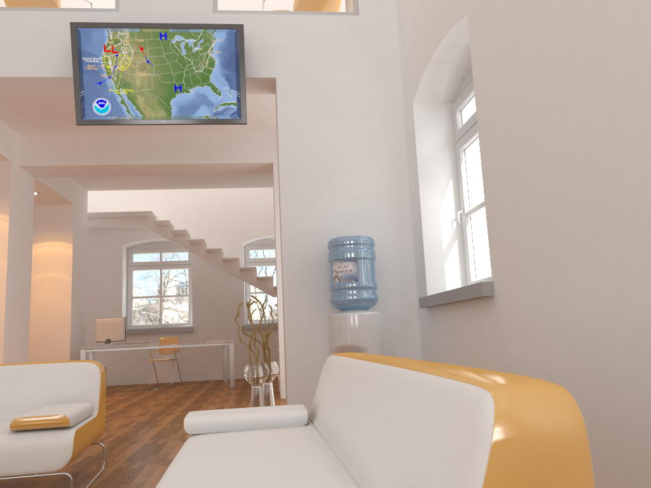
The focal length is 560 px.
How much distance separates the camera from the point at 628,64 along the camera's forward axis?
6.37ft

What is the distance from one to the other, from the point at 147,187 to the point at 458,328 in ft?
23.9

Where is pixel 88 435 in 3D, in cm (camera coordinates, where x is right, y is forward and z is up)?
(-126, 300, -102)

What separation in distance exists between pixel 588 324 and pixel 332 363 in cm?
107

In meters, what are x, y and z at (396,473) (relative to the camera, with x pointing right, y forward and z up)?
(0.15, 1.18, -0.48)

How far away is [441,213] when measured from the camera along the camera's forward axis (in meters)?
4.57

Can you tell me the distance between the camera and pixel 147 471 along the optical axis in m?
3.33

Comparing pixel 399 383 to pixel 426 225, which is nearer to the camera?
pixel 399 383

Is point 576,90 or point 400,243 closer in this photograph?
point 576,90

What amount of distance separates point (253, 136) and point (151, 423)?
3788 millimetres

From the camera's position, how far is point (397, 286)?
4745mm

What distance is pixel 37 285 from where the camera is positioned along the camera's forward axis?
28.7 feet

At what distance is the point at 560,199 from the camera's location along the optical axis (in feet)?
7.92

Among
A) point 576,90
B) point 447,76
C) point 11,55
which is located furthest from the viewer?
point 11,55

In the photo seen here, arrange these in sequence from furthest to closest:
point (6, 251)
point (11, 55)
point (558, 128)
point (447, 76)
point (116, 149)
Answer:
point (116, 149), point (6, 251), point (11, 55), point (447, 76), point (558, 128)

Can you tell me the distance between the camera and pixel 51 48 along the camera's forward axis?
4.78 metres

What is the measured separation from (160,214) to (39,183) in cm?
334

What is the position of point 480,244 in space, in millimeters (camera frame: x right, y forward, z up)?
(1257, 4560, -3)

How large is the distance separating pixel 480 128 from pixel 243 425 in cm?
210

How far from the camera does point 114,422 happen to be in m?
5.49

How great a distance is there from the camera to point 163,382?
34.5 ft

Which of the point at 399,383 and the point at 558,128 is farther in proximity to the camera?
the point at 558,128

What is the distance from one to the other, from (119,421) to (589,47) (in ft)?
17.0
